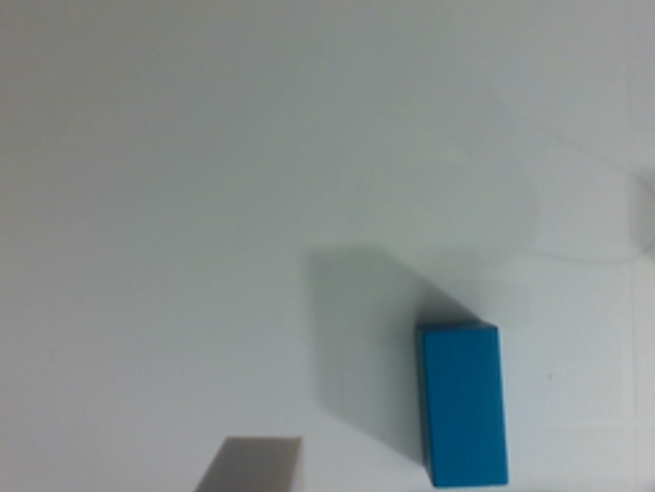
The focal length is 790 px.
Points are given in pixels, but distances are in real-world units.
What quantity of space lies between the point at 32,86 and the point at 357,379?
0.182 meters

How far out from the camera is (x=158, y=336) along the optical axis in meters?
0.333

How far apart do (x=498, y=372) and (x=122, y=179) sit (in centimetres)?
17.2

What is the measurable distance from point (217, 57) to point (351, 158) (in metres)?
0.069

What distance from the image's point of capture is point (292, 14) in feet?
1.081

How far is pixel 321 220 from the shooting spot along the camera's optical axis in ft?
1.083

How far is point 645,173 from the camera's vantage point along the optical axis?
0.325 metres

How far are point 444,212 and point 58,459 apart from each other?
192mm

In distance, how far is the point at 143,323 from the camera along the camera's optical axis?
1.094 feet

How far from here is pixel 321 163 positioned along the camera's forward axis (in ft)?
1.082

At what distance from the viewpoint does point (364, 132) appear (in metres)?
0.329

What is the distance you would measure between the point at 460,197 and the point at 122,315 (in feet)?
0.491

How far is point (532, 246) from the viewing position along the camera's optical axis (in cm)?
32.7

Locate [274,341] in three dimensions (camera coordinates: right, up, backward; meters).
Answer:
(-0.022, -0.040, -0.331)

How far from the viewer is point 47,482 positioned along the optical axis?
33.5 centimetres

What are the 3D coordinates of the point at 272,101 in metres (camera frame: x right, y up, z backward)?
(-0.023, 0.060, -0.330)

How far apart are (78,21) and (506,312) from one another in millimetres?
215

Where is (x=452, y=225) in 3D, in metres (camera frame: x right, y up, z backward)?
(0.052, 0.009, -0.328)
